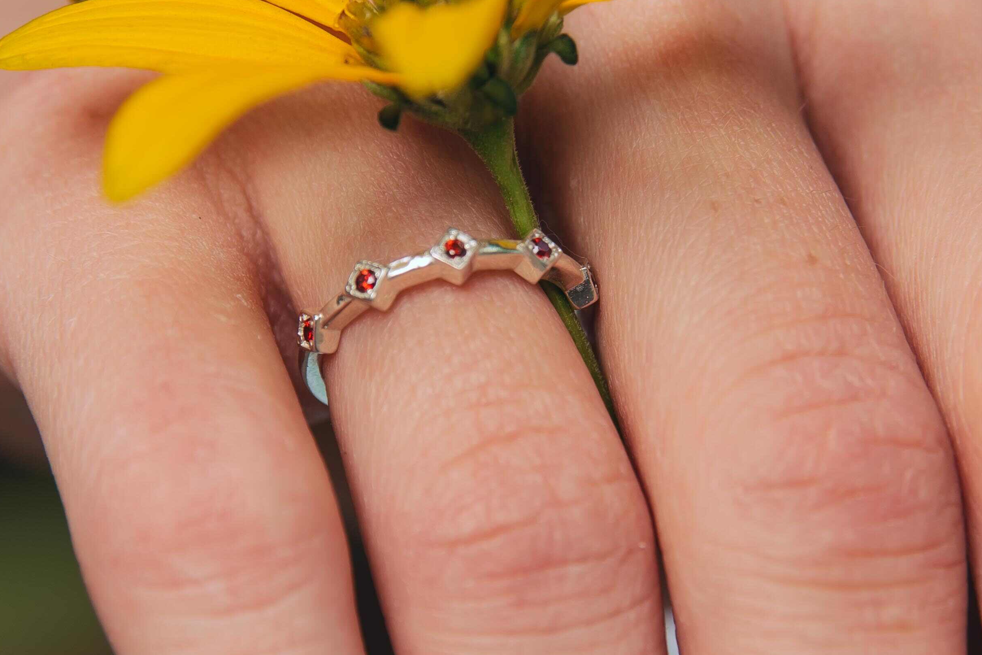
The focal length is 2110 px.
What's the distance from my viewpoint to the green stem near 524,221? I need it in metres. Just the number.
0.150

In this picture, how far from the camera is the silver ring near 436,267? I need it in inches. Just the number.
5.8

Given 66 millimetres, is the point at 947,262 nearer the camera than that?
no

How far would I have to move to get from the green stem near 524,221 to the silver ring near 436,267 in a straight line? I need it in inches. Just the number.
0.3

